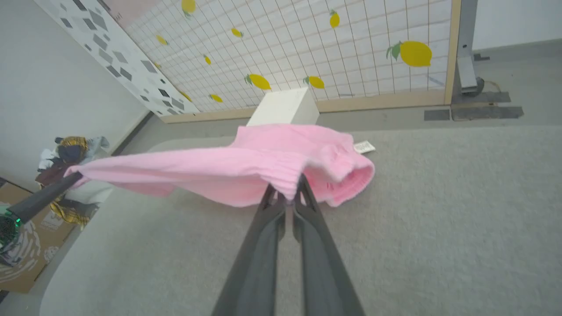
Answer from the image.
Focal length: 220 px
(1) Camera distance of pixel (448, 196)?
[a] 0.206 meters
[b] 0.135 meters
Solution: a
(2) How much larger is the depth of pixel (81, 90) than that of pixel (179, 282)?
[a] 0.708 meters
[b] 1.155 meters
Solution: b
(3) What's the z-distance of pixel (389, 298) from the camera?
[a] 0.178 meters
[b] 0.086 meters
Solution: a
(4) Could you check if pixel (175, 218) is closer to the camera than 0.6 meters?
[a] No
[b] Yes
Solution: b
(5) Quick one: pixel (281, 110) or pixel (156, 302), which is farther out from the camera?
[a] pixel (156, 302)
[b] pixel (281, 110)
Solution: b
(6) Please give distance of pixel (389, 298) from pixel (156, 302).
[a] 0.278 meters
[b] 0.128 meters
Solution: a
